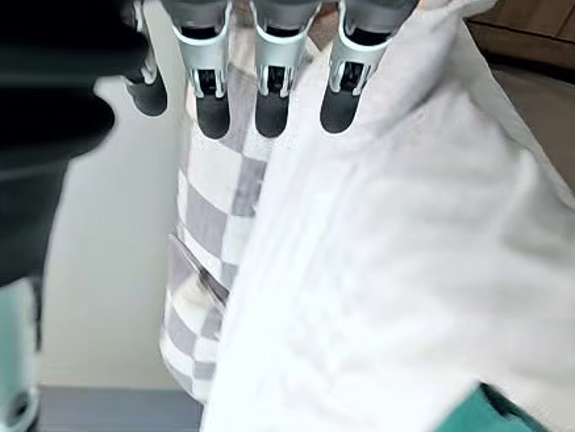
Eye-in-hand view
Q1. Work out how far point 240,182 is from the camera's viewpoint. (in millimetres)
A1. Point 240,182 is at a depth of 691 millimetres.

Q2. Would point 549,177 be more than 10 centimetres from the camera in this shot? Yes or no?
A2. Yes

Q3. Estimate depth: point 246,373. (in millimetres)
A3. The range from the camera to point 246,373 is 723 millimetres.

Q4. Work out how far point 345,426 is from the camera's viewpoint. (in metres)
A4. Relative to the camera, point 345,426 sits at a depth of 0.406 metres.

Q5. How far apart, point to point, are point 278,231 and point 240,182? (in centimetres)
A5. The distance from point 278,231 to point 240,182 is 11.7 centimetres.

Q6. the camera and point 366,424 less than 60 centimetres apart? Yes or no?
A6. Yes

